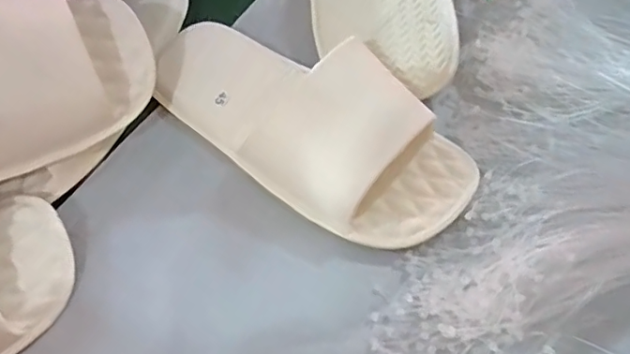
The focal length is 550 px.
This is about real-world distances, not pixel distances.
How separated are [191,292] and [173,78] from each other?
16.2 cm

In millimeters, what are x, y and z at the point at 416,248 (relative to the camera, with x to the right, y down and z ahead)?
(61, 43, 332)

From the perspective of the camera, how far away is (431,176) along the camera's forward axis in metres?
0.353

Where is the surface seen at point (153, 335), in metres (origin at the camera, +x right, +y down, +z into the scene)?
(-0.090, 0.089, 0.308)

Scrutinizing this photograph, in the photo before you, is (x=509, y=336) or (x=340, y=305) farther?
(x=340, y=305)

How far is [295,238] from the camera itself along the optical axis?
1.123 ft

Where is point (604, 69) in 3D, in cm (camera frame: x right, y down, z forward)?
(20.9, -7.8, 39.9)

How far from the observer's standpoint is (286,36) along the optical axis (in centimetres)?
45.2

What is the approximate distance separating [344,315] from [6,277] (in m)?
0.195

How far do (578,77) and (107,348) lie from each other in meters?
0.358

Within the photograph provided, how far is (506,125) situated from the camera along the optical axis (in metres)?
0.375

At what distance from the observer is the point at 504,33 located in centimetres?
40.4

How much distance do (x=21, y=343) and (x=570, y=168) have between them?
1.130 ft

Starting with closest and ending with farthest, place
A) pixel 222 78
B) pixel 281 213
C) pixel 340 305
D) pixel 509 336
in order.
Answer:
1. pixel 509 336
2. pixel 340 305
3. pixel 281 213
4. pixel 222 78

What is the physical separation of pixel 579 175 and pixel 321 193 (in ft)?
0.539

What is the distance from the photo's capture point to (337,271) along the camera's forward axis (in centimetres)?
33.0

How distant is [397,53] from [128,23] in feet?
0.612

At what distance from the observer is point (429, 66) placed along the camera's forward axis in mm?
385

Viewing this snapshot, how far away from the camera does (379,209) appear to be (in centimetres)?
34.0

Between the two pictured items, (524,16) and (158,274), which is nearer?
(158,274)

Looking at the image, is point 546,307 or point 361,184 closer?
point 546,307

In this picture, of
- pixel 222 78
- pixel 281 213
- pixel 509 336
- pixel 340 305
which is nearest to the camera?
pixel 509 336

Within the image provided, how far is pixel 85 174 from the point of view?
36.9 cm
